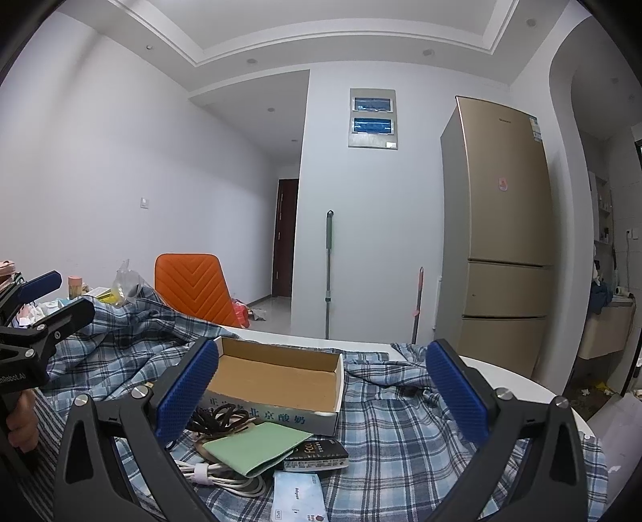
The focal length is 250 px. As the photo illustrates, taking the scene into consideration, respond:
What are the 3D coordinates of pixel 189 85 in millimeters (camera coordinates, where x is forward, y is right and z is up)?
(1614, -1236, 1741)

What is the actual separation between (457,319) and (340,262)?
79.0 centimetres

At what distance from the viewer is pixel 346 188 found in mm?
1508

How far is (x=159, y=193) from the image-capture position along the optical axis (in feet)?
5.705

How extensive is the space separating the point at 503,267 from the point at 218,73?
2506 millimetres

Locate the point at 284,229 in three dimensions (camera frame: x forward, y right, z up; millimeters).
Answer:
(4374, -640, 700)

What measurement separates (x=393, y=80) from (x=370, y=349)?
1820mm

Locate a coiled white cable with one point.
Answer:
(213, 477)

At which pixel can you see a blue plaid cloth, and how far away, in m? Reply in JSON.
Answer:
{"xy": [401, 437], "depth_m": 0.246}

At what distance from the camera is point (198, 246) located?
239.2cm

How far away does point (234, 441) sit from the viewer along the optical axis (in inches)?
7.71

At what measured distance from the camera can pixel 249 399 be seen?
0.317 metres

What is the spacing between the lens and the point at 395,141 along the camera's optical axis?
1411mm

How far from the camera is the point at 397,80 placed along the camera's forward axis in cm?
136.0

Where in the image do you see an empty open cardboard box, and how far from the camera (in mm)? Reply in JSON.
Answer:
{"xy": [277, 379], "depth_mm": 387}

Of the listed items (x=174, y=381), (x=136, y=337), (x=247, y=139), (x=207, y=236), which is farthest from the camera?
(x=247, y=139)

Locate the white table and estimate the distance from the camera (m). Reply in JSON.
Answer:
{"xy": [501, 373], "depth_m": 0.382}

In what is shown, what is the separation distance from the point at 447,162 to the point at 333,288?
1.065 metres

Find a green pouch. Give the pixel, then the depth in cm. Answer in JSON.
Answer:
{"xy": [257, 445], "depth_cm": 19.3}

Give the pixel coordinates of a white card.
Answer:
(296,498)

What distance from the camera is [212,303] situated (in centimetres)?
106.7

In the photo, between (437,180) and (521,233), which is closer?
(521,233)

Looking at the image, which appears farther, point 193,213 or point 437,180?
point 193,213
